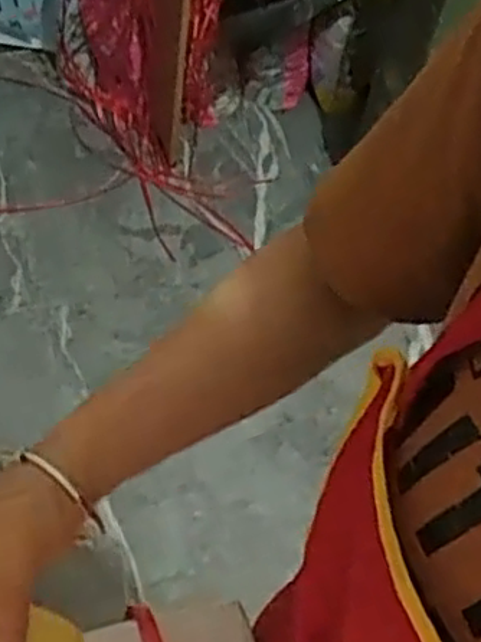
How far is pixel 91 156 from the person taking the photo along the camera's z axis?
77.63 inches

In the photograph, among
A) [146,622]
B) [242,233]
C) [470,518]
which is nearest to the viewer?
[470,518]

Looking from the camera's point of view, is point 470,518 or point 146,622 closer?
point 470,518

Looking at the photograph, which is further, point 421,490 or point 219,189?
point 219,189

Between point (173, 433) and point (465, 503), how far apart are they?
194 mm

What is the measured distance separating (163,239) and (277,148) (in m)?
0.385

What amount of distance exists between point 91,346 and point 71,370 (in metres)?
0.070

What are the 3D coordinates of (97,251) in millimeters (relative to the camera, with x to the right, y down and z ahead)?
(-307, -150, 1783)

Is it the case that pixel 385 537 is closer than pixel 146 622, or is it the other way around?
pixel 385 537

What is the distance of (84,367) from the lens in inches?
63.14

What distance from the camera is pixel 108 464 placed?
390mm

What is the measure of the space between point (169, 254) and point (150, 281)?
97 millimetres

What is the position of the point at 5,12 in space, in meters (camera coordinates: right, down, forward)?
(-0.612, -0.801, 2.088)

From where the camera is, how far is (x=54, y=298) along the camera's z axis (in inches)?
65.90

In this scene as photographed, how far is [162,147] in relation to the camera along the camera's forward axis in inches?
85.61

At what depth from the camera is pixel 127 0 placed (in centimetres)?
186.0

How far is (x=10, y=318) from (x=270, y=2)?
2.957ft

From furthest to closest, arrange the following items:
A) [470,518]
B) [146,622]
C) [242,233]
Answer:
[242,233] → [146,622] → [470,518]

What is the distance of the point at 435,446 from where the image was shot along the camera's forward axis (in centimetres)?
24.6

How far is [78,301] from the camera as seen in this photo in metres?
1.686

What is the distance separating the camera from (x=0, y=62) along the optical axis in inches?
85.13

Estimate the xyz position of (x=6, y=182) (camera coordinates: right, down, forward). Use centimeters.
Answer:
(-53.8, -31.9, 189.2)

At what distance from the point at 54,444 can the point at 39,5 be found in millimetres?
1886
